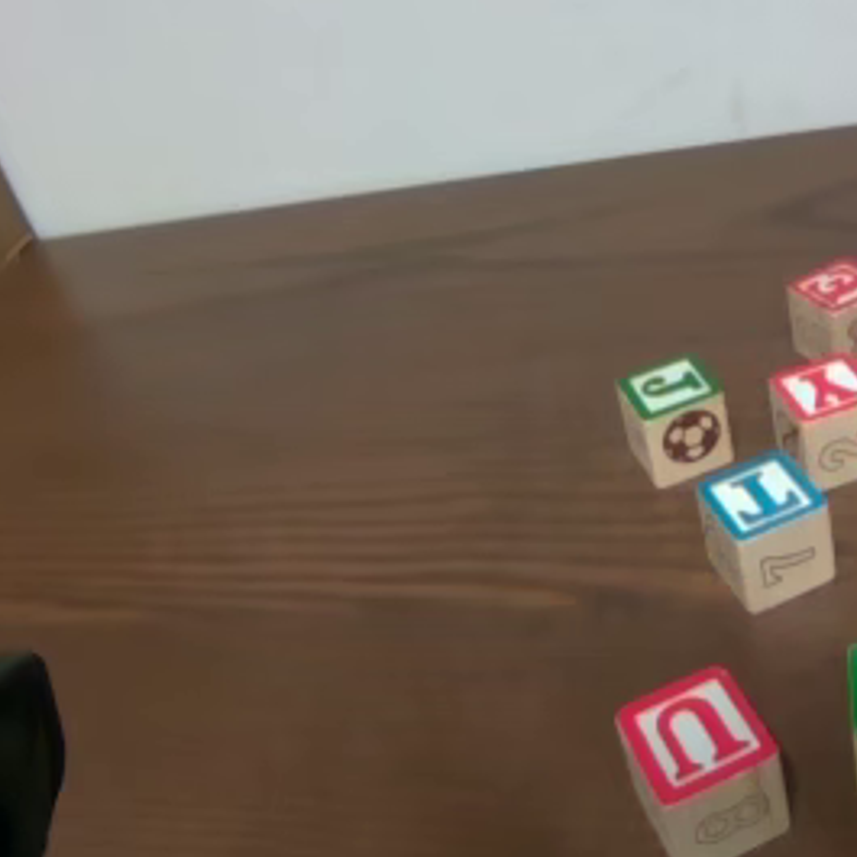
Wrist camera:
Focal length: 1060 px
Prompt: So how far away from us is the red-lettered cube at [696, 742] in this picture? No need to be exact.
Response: 10 inches

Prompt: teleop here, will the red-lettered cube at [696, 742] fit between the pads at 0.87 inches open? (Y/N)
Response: N

